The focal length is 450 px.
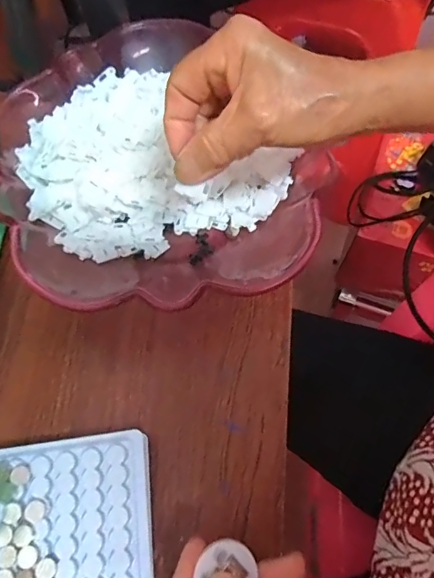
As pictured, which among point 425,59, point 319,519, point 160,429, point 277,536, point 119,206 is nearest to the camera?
point 425,59

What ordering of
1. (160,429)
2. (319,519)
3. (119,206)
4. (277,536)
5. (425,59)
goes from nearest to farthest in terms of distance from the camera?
(425,59), (277,536), (160,429), (119,206), (319,519)

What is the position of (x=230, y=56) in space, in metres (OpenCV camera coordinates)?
(0.007, -0.118, 0.229)

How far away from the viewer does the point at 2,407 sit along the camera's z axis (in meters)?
0.325

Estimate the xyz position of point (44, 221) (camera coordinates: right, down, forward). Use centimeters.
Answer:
(-12.6, -5.0, 33.8)

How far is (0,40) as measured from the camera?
0.449 metres

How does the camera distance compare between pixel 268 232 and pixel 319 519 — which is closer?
pixel 268 232

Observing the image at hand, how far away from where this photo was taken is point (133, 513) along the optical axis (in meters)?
0.275

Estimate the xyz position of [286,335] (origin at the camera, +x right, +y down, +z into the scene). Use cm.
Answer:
(5.2, 3.5, 33.6)

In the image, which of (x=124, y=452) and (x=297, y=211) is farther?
(x=297, y=211)

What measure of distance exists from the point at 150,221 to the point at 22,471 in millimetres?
192

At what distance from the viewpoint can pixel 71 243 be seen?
0.338 m

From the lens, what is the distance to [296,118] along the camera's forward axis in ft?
0.752

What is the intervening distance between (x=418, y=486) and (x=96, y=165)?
1.128ft

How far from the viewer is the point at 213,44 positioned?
22.9 centimetres

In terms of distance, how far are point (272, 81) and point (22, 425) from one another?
272 millimetres

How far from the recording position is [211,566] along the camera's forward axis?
226 millimetres

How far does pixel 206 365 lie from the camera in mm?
325

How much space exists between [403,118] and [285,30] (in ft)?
1.604

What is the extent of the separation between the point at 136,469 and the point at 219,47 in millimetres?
247

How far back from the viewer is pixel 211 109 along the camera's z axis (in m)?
0.270

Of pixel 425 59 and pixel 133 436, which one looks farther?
pixel 133 436

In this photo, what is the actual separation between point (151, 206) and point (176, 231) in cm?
2.7
